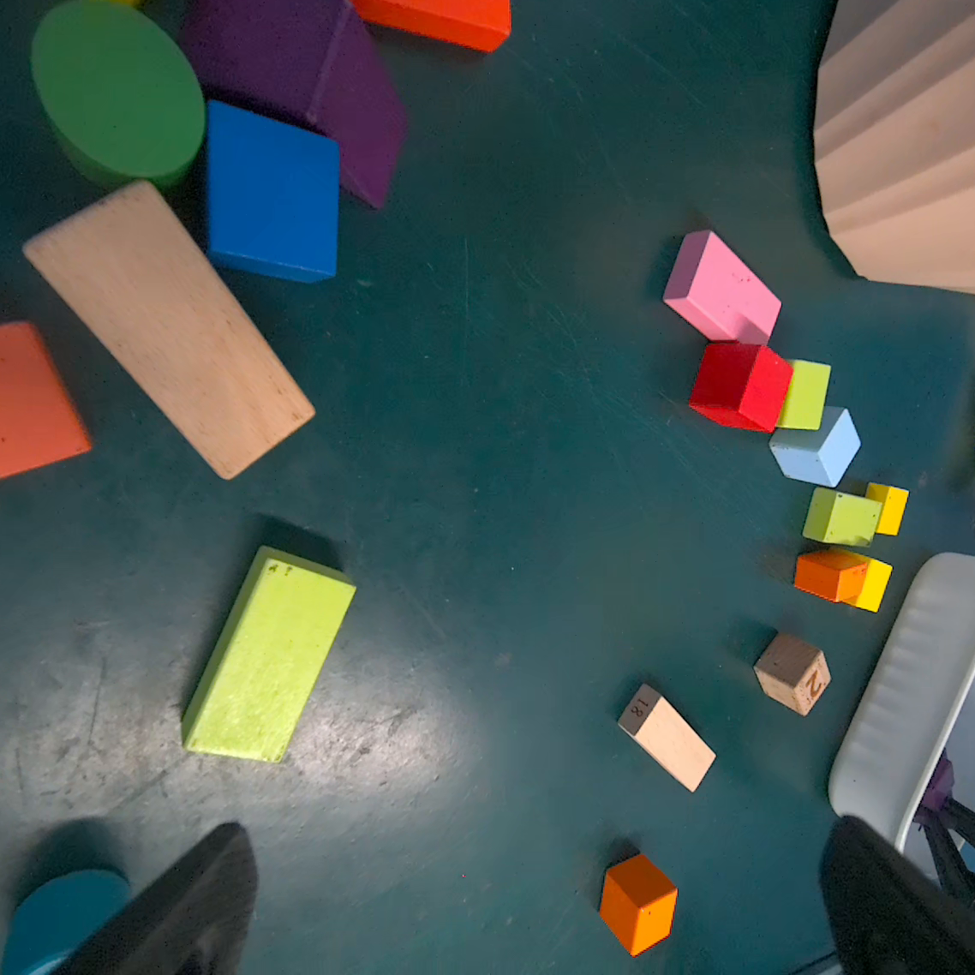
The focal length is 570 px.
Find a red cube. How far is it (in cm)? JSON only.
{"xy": [739, 391], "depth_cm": 25.2}
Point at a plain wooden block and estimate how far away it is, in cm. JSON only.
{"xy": [122, 262], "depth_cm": 12.7}
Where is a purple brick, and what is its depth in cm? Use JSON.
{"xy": [277, 41], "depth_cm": 14.2}
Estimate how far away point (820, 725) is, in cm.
43.2
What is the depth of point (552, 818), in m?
0.289
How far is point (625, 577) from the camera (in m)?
0.279
